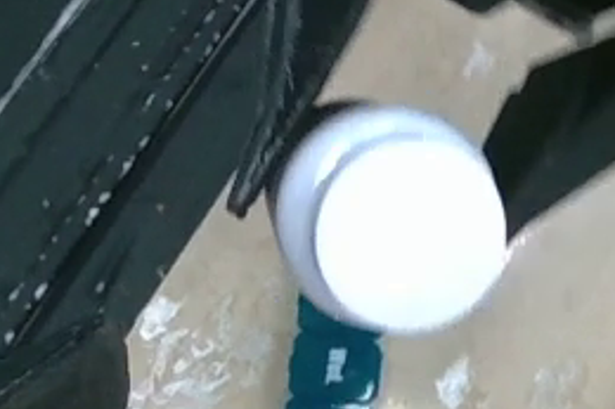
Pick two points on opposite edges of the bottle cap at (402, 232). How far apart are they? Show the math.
Actual span ≈ 5.1 cm
Endpoints: (306, 137), (475, 305)
Span in the image = √((475 - 306)² + (305 - 137)²) = 238 px
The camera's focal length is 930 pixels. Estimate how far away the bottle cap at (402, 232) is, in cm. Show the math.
Distance = focal length · actual span / span in the image = 930 · 5.1 / 238 = 19.9 cm
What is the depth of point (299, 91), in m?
0.212
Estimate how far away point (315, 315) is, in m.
0.410
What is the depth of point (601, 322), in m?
0.457
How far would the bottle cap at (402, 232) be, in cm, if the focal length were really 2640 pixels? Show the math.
Distance = focal length · actual span / span in the image = 2640 · 5.1 / 238 = 56.6 cm
